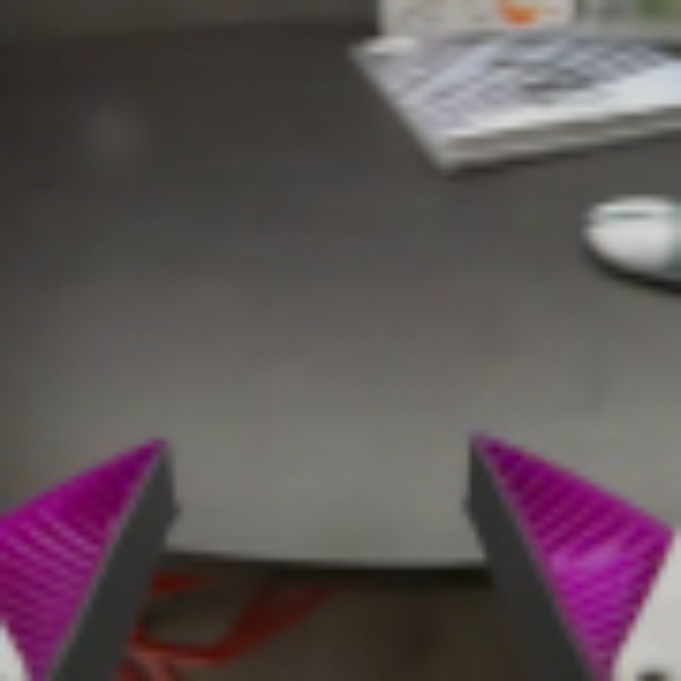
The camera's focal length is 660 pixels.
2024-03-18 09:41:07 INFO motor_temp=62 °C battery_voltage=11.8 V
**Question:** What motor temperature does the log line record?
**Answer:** The log line records a motor temperature of 62 °C.

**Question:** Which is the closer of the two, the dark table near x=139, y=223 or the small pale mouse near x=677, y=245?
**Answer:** small pale mouse

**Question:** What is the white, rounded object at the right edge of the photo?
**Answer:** It looks like a computer mouse

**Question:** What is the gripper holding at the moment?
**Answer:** Nothing

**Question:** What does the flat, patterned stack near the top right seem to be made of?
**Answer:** It seems to be made of paper.

